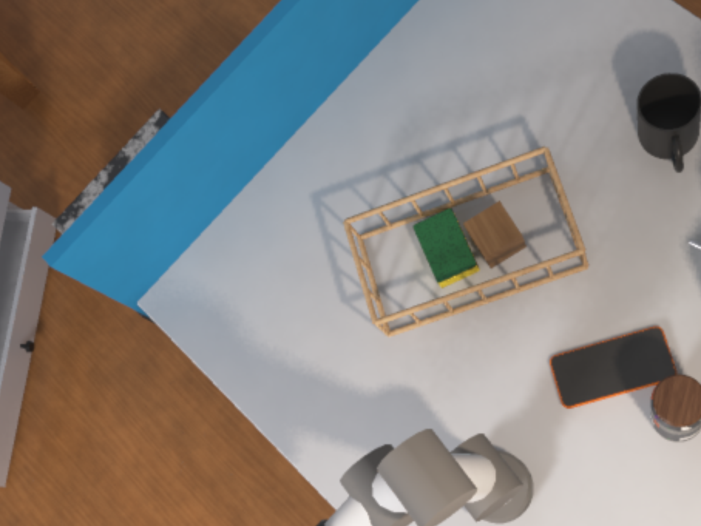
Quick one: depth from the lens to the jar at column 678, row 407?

Around 1.21 m.

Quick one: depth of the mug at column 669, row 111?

Around 1.45 m.

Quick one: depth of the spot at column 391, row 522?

Around 1.10 m.

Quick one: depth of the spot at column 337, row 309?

Around 1.50 m.

